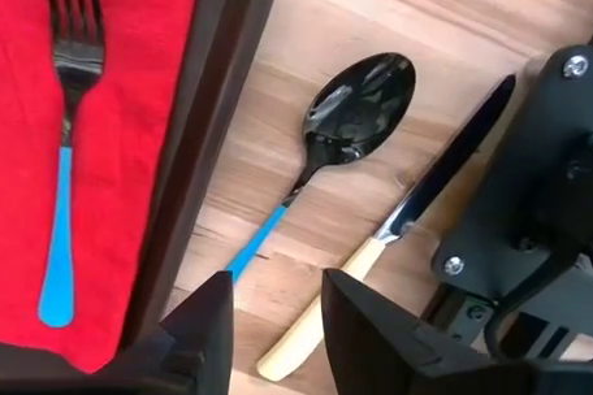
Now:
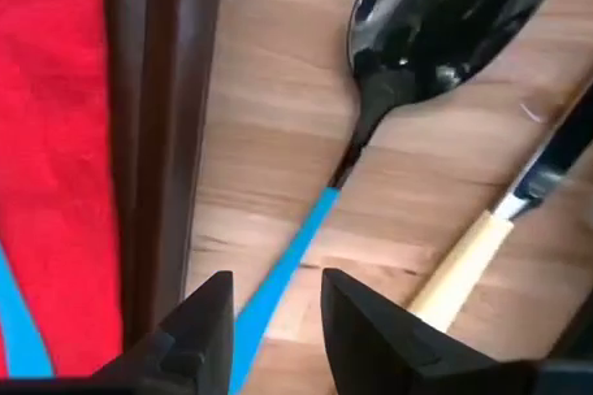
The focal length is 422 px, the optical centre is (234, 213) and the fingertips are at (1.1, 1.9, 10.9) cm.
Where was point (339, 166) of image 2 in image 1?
[289, 194]
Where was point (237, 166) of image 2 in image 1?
[229, 184]
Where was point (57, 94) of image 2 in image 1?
[138, 122]
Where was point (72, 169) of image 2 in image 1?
[132, 167]
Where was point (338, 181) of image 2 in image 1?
[287, 203]
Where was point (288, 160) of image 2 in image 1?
[260, 185]
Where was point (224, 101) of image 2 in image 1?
[230, 145]
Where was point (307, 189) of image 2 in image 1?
[268, 205]
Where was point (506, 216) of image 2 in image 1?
[385, 242]
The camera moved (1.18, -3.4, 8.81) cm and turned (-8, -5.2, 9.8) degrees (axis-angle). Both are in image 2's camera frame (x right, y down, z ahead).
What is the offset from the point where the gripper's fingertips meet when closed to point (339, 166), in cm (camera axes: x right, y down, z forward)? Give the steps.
Match in image 1: (289, 194)
Lens distortion: small
Without the rotation = (289, 194) rotated by (8, 5.2, -9.8) degrees = (320, 121)
Disparity in y = 121 - 166 = -45 px
Pixels from centre = 121 - 213 = -92 px
Depth = (focal length * move down - pixels from centre * move ahead) / disparity = (422 * (-3.4) - (-92) * 8.81) / (-45) = (-1434.8 - (-810.52)) / (-45) = -624.28 / (-45) = 13.9 cm
Right of the camera = (x - centre x) * depth / focal length = (339 - 234) * 13.9 / 422 = 3.5 cm
Down from the camera = (y - centre y) * depth / focal length = (166 - 213) * 13.9 / 422 = -1.5 cm
Offset = (right, down, depth) - fingertips = (3.5, -1.5, 13.9) - (1.1, 1.9, 10.9) = (2.4, -3.4, 3.0) cm
Between the fingers? no
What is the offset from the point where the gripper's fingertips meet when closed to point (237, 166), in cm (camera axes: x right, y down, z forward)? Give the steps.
Match in image 1: (229, 184)
Lens distortion: small
Without the rotation = (229, 184) rotated by (8, 5.2, -9.8) degrees = (257, 122)
Disparity in y = 122 - 166 = -44 px
Pixels from centre = 122 - 213 = -91 px
Depth = (focal length * move down - pixels from centre * move ahead) / disparity = (422 * (-3.4) - (-91) * 8.81) / (-44) = (-1434.8 - (-801.71)) / (-44) = -633.09 / (-44) = 14.4 cm
Right of the camera = (x - centre x) * depth / focal length = (237 - 234) * 14.4 / 422 = 0.1 cm
Down from the camera = (y - centre y) * depth / focal length = (166 - 213) * 14.4 / 422 = -1.6 cm
Offset = (right, down, depth) - fingertips = (0.1, -1.6, 14.4) - (1.1, 1.9, 10.9) = (-1.0, -3.5, 3.5) cm
Between the fingers? no
